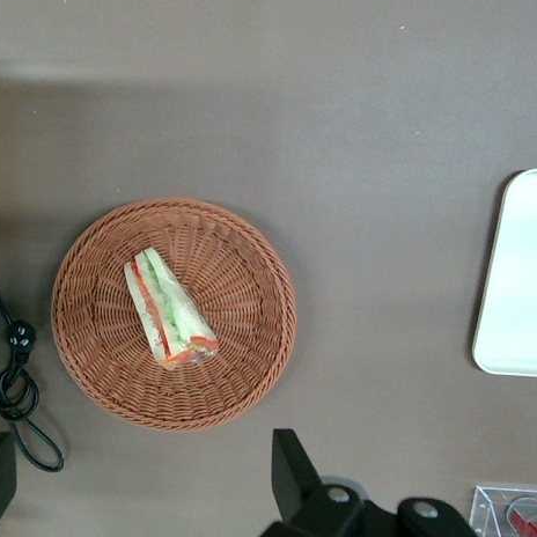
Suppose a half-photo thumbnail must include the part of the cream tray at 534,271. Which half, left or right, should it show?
Right.

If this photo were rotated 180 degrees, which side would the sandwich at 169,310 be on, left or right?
Right.

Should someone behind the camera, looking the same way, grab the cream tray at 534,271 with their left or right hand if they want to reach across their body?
Left.

